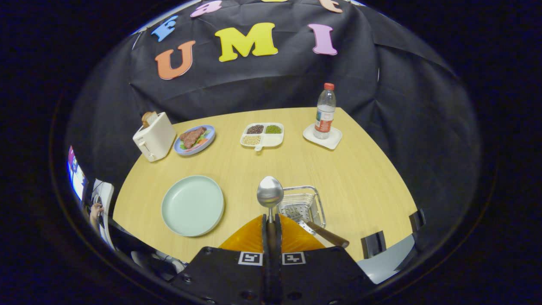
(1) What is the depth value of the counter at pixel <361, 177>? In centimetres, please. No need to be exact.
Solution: 33 cm
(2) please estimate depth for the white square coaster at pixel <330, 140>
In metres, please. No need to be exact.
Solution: 0.47 m
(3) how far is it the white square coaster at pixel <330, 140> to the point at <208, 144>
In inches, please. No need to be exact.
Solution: 18 in
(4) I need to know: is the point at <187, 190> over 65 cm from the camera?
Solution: no
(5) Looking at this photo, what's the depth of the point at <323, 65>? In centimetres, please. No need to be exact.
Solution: 66 cm
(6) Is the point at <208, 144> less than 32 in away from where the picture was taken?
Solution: yes
